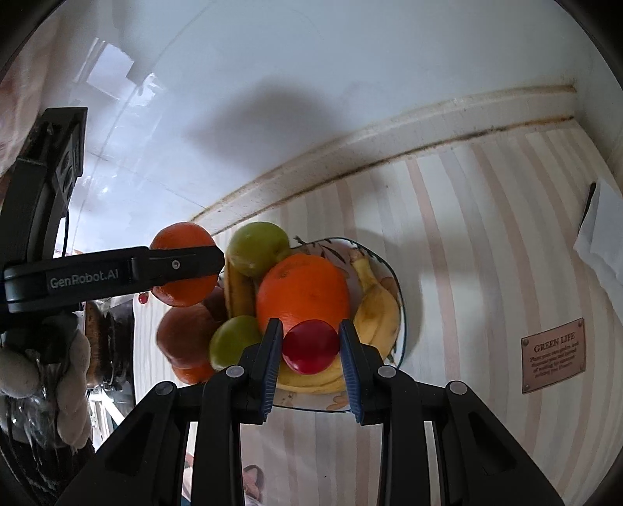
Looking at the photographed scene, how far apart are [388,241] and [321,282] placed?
8.7 cm

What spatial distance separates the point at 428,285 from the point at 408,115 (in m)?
0.16

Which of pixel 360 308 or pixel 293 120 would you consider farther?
pixel 293 120

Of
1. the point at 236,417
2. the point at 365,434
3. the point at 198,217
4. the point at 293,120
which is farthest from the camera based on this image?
the point at 198,217

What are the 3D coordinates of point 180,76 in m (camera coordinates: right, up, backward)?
(-0.109, 0.158, -0.133)

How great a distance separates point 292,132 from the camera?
218 mm

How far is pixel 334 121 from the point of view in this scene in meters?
0.21

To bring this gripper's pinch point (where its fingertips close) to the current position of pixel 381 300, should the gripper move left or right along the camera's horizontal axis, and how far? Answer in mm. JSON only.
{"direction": "right", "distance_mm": 50}

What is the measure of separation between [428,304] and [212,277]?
170 mm

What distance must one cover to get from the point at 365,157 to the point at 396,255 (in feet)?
0.37

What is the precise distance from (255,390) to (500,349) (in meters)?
0.18

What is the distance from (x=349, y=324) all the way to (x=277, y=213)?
0.744ft

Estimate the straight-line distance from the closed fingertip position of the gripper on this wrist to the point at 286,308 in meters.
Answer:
0.04

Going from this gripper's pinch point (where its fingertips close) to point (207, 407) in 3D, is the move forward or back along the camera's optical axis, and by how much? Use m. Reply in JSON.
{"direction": "back", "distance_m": 0.072}

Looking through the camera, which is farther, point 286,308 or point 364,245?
point 364,245

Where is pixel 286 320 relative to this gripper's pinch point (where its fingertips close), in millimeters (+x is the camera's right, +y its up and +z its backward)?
(-17, -2, -33)

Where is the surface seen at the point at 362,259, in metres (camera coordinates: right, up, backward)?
(0.042, 0.004, -0.189)

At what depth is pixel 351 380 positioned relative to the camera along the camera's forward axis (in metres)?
0.08

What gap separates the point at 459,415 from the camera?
50 millimetres

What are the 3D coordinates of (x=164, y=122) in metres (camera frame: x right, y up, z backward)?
(-0.143, 0.141, -0.175)

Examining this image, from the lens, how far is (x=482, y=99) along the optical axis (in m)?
0.15

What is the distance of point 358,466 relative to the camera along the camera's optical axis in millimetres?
165

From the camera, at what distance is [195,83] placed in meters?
0.14

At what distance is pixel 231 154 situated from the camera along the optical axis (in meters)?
0.24

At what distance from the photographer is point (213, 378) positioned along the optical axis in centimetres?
7.1

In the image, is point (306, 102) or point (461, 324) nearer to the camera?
point (461, 324)

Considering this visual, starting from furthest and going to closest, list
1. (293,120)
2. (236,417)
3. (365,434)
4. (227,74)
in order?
1. (293,120)
2. (365,434)
3. (227,74)
4. (236,417)
